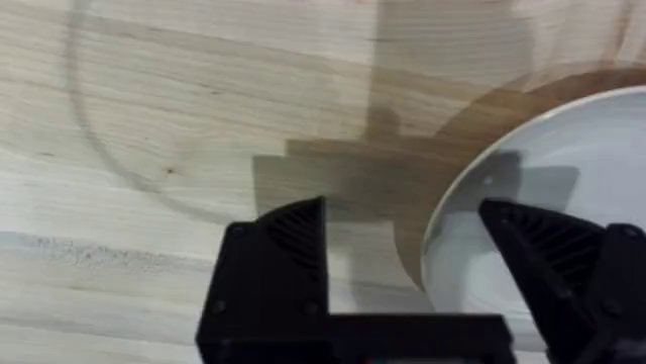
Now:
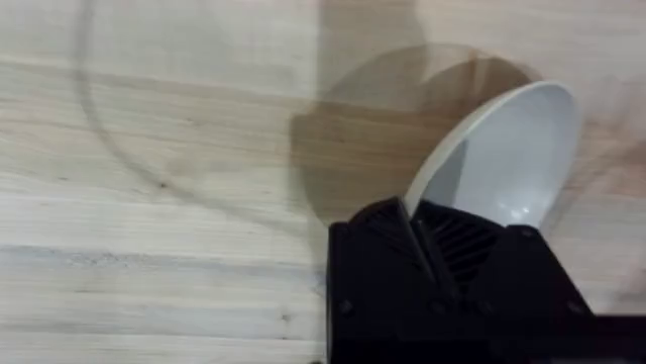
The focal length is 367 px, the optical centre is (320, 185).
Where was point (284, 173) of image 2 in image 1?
[325, 165]
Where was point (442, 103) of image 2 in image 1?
[564, 79]
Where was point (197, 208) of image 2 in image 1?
[211, 203]
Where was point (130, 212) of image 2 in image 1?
[130, 201]
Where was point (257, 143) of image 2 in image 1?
[292, 122]
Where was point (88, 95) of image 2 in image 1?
[72, 46]
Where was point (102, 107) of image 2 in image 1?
[91, 63]
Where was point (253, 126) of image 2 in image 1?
[288, 99]
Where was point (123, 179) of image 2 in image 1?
[120, 159]
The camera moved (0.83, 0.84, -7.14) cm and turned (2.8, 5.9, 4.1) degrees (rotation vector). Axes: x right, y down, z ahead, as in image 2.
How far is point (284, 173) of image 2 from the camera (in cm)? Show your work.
Same point in image 1: (325, 165)
Lens distortion: small
Without the rotation = (325, 165) rotated by (-2.8, -5.9, -4.1) degrees = (286, 184)
Shift in y = 184 − 173 = 11 px
Pixels from centre = 184 − 185 = -1 px
Depth = (focal length × move down − pixels from centre × move ahead) ÷ shift = (367 × 0.84 − (-1) × (-7.14)) ÷ 11 = (308.28 − 7.14) ÷ 11 = 301.14 ÷ 11 = 27.4 cm
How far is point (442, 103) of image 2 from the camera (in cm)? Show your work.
Same point in image 1: (564, 79)
Lens distortion: small
Without the rotation = (564, 79) rotated by (-2.8, -5.9, -4.1) degrees = (503, 89)
Shift in x = 503 − 442 = 61 px
Pixels from centre = 503 − 320 = 183 px
Depth = (focal length × move right − pixels from centre × move ahead) ÷ shift = (367 × 0.83 − 183 × (-7.14)) ÷ 61 = (304.61 − (-1306.62)) ÷ 61 = 1611.23 ÷ 61 = 26.4 cm
